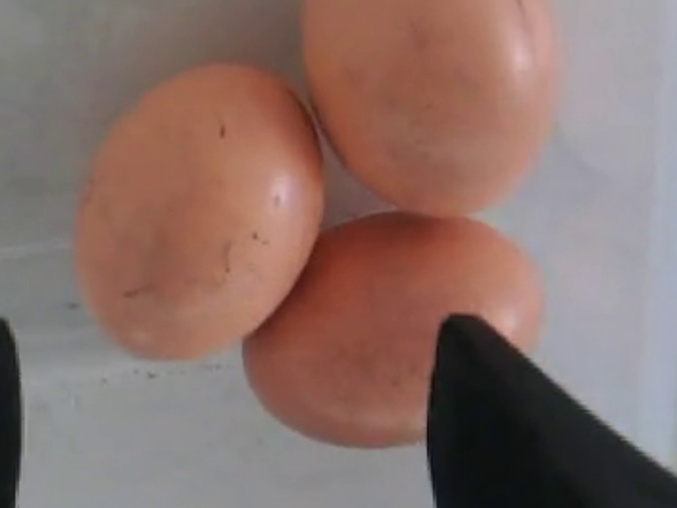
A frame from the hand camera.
[request] How far are the fingers' ends from the brown egg seen at (339, 364)? Write numbers in words.
[reply] two inches
